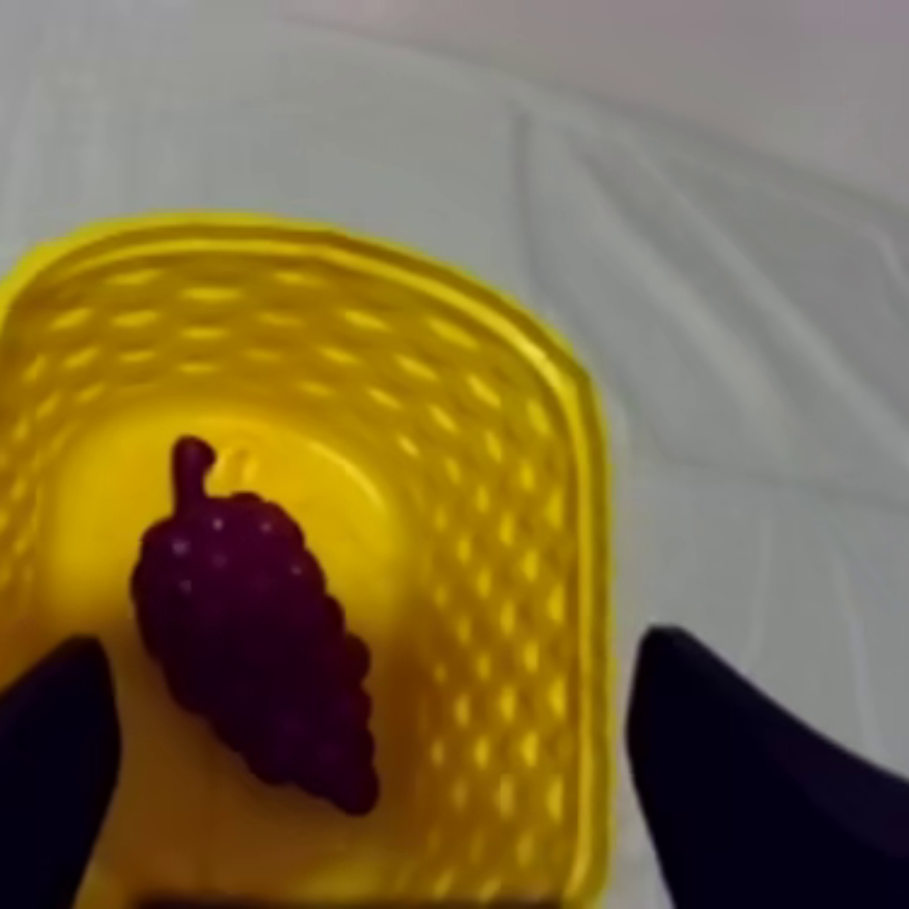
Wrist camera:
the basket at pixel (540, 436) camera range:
31.3cm
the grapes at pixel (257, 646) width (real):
6.8cm
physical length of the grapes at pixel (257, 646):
12.8cm
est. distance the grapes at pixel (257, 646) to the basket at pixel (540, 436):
11.9cm
